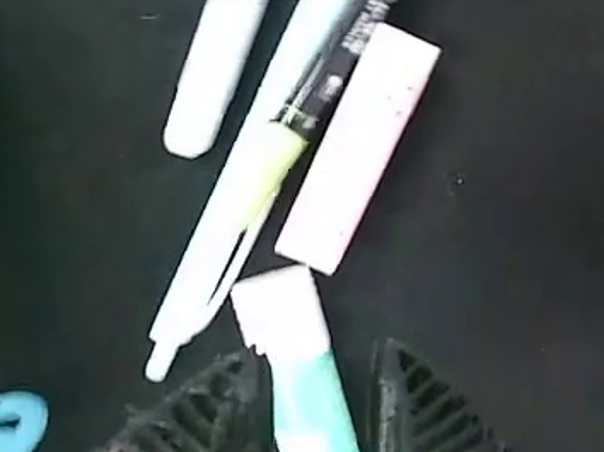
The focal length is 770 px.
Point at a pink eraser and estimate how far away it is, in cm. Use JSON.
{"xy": [355, 142], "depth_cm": 18.8}
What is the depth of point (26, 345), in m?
0.205
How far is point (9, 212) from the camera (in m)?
0.202
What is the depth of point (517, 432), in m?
0.204
